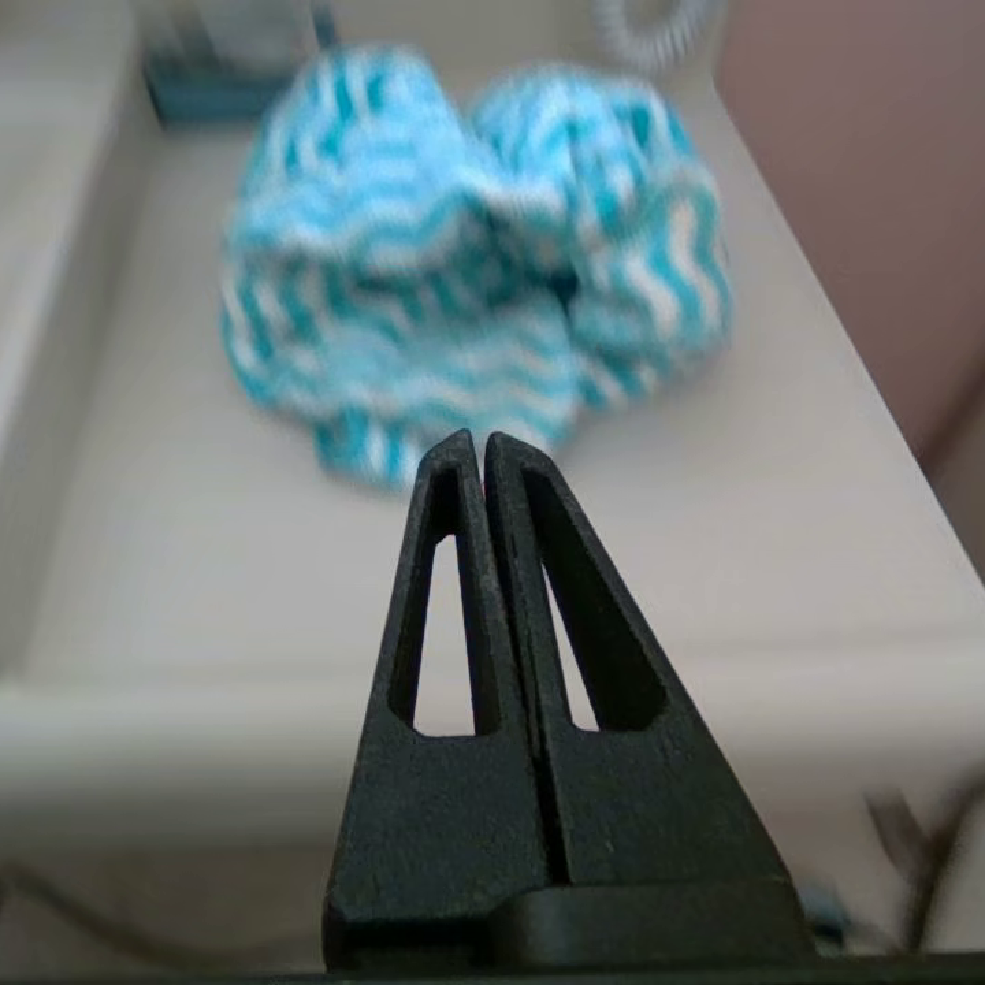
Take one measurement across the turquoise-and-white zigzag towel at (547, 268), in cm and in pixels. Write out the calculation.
Actual size ≈ 21.0 cm
Edges: (226, 268), (724, 268)
Apparent size = 724 - 226 = 498 px
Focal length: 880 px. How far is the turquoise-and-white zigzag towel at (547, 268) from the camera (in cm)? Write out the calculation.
Distance = focal length * actual size / apparent size = 880 * 21.0 / 498 = 37.1 cm
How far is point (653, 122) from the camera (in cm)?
36.1
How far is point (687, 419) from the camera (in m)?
0.41
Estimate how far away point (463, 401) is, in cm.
37.0
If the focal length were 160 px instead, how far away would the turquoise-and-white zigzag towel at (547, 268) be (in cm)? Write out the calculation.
Distance = focal length * actual size / apparent size = 160 * 21.0 / 498 = 6.7 cm
